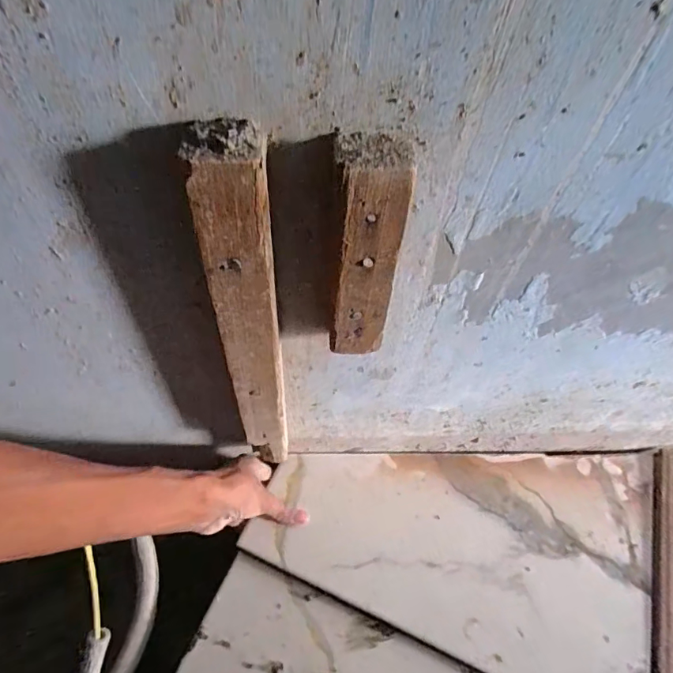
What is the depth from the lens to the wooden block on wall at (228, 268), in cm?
33.4
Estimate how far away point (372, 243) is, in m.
0.257
